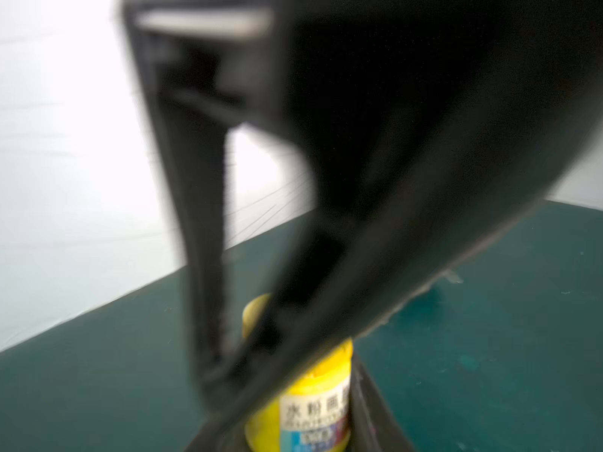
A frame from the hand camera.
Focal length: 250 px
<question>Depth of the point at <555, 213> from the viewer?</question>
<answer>38.3 cm.</answer>
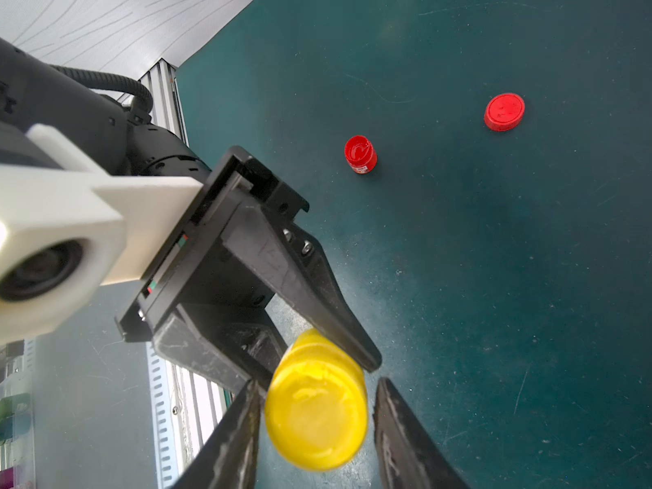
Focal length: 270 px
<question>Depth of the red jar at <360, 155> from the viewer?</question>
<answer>31.5 cm.</answer>
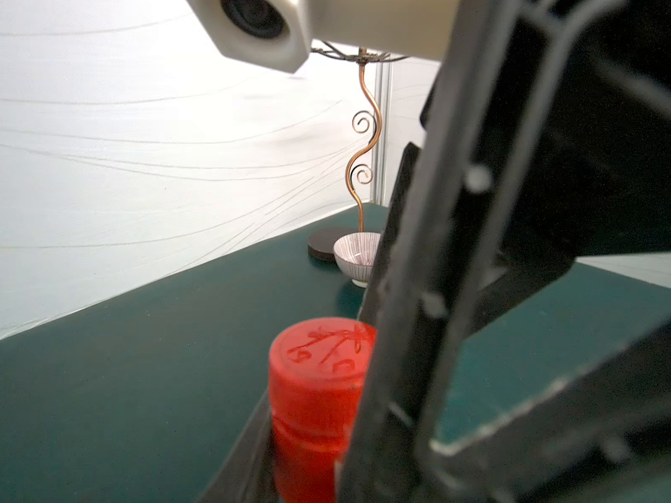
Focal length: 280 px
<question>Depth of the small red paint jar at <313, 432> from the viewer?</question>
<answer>6.6 cm.</answer>
